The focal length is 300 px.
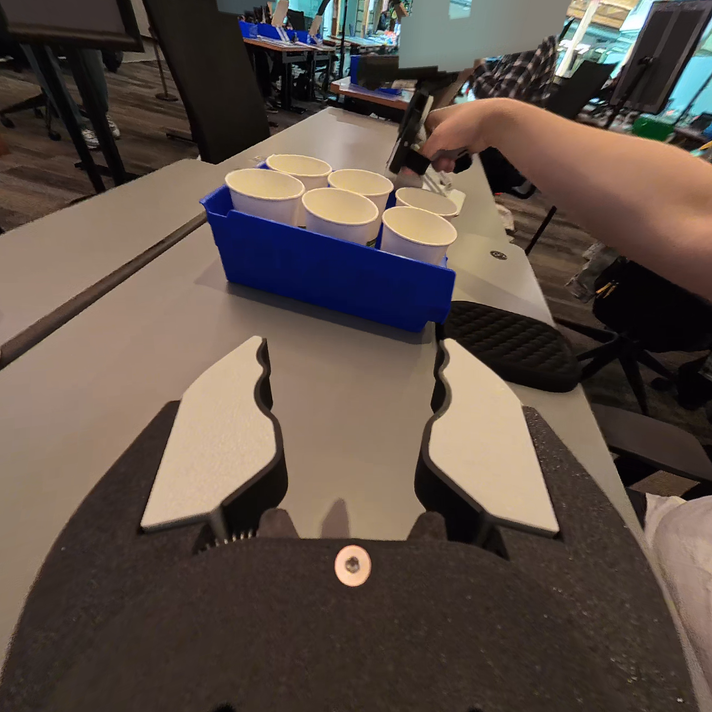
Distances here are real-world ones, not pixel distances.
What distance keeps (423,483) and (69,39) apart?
36.99 inches

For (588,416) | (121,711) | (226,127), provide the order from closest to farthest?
1. (121,711)
2. (588,416)
3. (226,127)

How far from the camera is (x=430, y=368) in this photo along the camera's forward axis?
353mm

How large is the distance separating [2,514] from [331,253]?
32.1 centimetres

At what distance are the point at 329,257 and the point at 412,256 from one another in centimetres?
9.3

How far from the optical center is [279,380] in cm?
30.4

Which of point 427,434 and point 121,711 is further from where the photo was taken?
point 427,434

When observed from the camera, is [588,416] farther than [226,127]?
No

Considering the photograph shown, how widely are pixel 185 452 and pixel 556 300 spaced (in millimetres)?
2329

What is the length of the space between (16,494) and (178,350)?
15.2cm

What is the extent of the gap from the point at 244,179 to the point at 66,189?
92.96 inches

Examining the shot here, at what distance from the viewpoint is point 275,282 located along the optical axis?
1.227ft

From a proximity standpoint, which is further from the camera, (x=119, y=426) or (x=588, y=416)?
(x=588, y=416)

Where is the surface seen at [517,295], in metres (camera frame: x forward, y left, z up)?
(0.503, -0.272, 0.104)

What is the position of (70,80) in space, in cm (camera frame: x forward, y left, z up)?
(286.0, 273.7, 264.0)

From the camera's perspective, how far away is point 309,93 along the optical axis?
16.273ft

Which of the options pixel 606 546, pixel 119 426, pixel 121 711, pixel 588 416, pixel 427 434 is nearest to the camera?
pixel 121 711

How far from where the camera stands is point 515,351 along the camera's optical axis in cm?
37.2

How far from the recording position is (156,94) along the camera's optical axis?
3.586 metres

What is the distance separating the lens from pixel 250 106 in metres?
1.119

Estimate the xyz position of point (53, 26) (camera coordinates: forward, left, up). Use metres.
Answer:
(0.524, 0.530, 0.578)

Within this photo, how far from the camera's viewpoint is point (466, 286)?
49.4 cm

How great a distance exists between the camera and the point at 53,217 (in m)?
0.421
